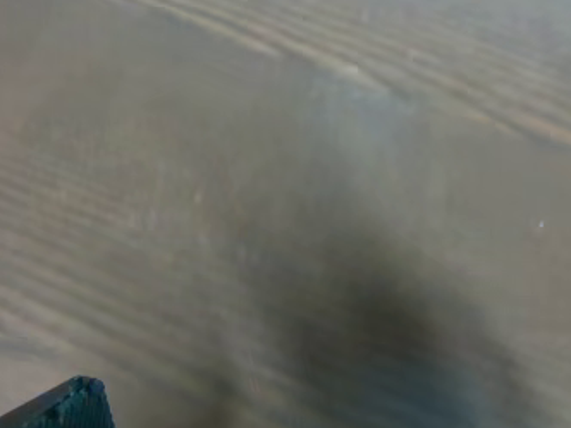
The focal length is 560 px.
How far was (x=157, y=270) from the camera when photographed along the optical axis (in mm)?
226

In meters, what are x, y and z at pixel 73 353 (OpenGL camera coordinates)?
(-0.073, -0.049, -0.206)

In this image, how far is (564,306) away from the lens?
0.744 feet

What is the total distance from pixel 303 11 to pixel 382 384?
0.219 m

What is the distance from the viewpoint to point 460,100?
293mm

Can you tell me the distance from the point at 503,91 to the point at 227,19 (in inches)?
6.25

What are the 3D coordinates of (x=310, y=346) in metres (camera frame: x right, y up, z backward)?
(0.010, -0.050, -0.212)

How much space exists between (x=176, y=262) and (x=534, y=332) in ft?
0.486

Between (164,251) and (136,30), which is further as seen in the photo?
(136,30)

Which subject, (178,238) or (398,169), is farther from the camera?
(398,169)

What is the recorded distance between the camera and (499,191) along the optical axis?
0.260m

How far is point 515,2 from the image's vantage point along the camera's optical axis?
13.84 inches

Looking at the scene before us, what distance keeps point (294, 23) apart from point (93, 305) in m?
0.190

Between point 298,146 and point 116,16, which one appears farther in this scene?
point 116,16

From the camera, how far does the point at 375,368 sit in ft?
0.684

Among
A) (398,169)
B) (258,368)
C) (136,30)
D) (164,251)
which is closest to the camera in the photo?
(258,368)

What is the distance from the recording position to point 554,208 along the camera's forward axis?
0.257 meters

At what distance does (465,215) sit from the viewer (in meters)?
0.250

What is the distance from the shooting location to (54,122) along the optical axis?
0.264 metres

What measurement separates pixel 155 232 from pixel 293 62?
12.3cm

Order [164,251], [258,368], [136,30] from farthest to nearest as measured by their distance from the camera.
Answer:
[136,30]
[164,251]
[258,368]

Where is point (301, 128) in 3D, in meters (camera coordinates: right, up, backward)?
(0.009, 0.042, -0.273)

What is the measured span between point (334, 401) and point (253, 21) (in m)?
0.212
